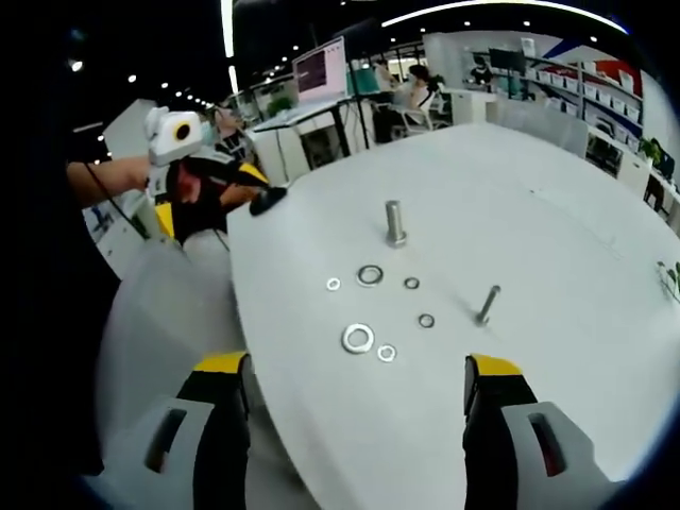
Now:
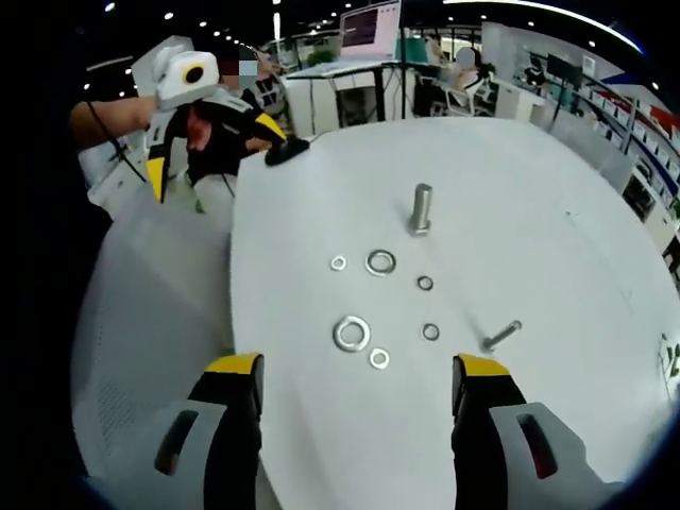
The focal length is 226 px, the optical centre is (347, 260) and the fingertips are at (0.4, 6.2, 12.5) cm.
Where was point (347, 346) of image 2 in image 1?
[355, 349]
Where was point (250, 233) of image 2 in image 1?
[249, 275]
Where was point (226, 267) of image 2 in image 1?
[234, 311]
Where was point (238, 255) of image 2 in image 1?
[243, 297]
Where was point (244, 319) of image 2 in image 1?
[260, 349]
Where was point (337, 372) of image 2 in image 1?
[351, 373]
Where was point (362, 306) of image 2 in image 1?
[362, 314]
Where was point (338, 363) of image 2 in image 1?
[348, 365]
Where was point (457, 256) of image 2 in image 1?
[435, 254]
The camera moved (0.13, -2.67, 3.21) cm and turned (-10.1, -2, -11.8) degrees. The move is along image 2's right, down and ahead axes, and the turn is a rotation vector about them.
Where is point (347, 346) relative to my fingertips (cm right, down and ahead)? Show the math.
Match in image 1: (355, 349)
Lens distortion: small
Corrected for the turn = (355, 349) rotated by (10.1, 2, 11.8) degrees = (349, 306)
Shift in y = 306 − 346 = -40 px
Pixels from centre = 306 − 260 = 46 px
Depth = (focal length × move down − pixels from centre × move ahead) ÷ shift = (226 × (-2.67) − 46 × 3.21) ÷ (-40) = (-603.42 − 147.66) ÷ (-40) = -751.08 ÷ (-40) = 18.8 cm
Right of the camera ≈ 0.0 cm
Down from the camera ≈ 7.5 cm
Offset = (right, down, depth) − fingertips = (0.0, 7.5, 18.8) − (0.4, 6.2, 12.5) = (-0.4, 1.3, 6.3) cm
Between the fingers? no
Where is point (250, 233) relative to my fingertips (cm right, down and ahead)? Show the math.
Match in image 1: (249, 275)
Lens distortion: too large to triangulate
Estimated depth ≈ 30.6 cm
Right of the camera ≈ -14.1 cm
Down from the camera ≈ -4.0 cm
Offset = (right, down, depth) − fingertips = (-14.1, -4.0, 30.6) − (0.4, 6.2, 12.5) = (-14.5, -10.2, 18.1) cm
Between the fingers? no
